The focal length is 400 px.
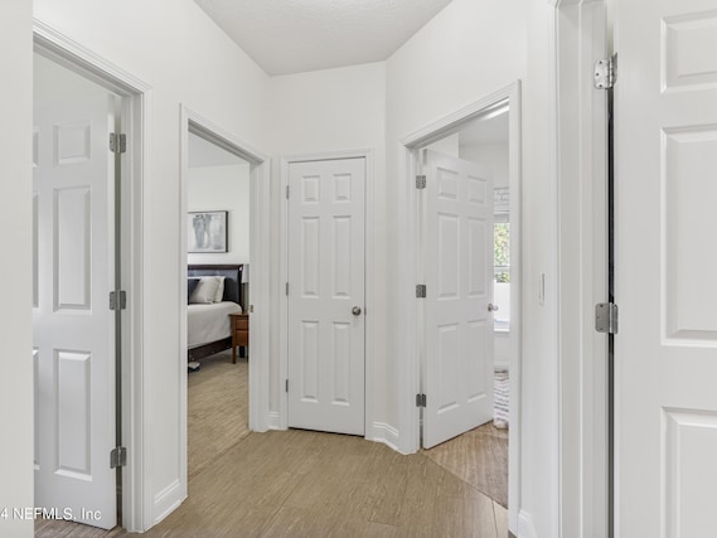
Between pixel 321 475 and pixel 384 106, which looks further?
pixel 384 106

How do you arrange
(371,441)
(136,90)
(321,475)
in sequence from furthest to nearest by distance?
(371,441) → (321,475) → (136,90)

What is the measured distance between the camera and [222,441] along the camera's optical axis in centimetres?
284

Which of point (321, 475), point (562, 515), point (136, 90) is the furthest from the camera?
point (321, 475)

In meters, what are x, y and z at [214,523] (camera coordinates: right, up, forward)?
(-0.68, -1.20, 1.89)

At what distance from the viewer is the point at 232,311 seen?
17.6 feet

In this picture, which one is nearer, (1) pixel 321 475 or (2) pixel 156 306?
(2) pixel 156 306

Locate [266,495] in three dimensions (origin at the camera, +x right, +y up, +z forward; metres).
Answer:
(-0.49, -1.21, 2.13)

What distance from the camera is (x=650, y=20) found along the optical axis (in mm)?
1114

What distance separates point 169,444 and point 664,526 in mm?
2058

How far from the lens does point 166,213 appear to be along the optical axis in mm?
2037

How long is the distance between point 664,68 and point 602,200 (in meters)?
0.39

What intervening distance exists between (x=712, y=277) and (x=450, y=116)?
150 cm

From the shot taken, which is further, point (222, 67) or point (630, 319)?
point (222, 67)

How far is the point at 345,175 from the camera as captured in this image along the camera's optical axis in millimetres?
2916

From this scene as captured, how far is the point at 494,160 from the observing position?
15.7 feet

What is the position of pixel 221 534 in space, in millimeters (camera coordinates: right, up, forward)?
(-620, -1202, 1806)

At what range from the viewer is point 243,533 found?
1.81 metres

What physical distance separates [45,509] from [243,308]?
12.4 feet

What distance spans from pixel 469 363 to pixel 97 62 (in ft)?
8.93

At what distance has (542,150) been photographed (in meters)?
1.51

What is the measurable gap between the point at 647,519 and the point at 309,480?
1680 mm

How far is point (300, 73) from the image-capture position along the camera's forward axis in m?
3.04
